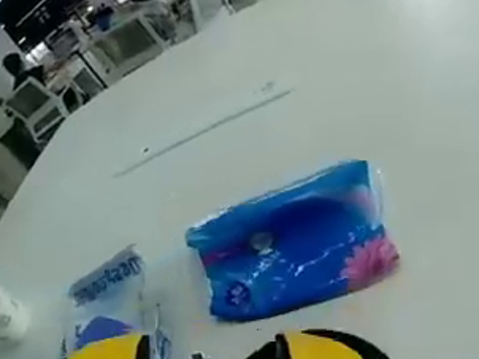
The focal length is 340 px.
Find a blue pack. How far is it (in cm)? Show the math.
Position in the image: (306, 242)
Edge pixels: (273, 191), (312, 302)
Size in pixels = √((312 − 273)² + (302 − 191)²) = 118 px
True size ≈ 7.8 cm
Depth = focal length × true size / size in pixels = 340 × 7.8 / 118 = 22.5 cm
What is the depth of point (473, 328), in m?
0.13
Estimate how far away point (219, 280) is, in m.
0.23
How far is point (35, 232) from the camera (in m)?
0.54
